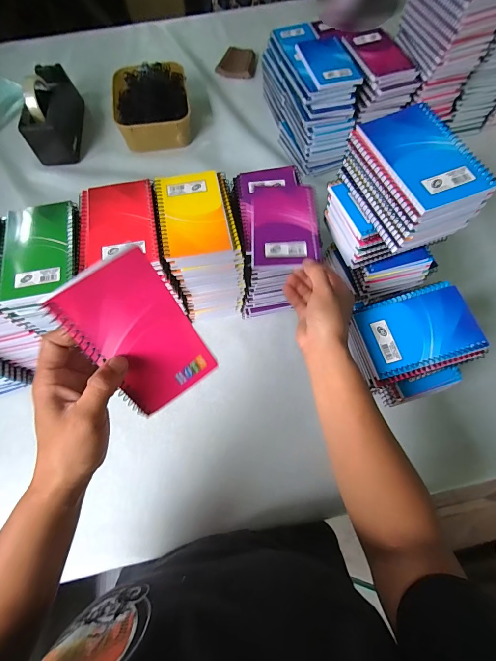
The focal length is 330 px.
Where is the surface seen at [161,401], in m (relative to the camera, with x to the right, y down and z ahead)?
(-0.077, 0.064, 0.295)

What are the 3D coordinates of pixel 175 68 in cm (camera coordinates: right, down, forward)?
(-16.0, -57.7, 72.2)

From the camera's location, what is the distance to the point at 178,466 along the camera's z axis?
500 millimetres

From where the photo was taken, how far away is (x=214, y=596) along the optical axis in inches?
9.62

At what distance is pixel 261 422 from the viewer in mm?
525

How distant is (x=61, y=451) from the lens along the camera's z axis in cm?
24.1

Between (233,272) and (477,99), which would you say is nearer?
(233,272)

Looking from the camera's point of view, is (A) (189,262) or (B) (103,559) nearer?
(A) (189,262)

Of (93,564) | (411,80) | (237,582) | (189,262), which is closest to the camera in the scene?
(237,582)

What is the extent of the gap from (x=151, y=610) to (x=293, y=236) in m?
0.384

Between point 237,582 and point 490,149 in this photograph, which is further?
point 490,149

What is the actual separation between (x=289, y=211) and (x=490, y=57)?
517 millimetres

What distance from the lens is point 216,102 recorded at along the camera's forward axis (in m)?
0.789

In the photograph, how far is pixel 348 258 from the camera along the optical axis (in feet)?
1.349

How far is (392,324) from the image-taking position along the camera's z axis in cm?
38.9

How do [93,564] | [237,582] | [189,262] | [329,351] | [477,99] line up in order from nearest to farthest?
1. [237,582]
2. [329,351]
3. [189,262]
4. [93,564]
5. [477,99]

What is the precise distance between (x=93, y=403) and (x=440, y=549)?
1.006 ft

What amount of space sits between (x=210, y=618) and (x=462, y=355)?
34.9cm

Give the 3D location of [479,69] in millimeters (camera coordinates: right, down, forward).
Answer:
(418, -470, 593)

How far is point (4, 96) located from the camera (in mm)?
808

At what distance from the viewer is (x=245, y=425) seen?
52.6cm

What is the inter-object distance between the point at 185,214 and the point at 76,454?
0.978 feet

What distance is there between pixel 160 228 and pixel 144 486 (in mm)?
368
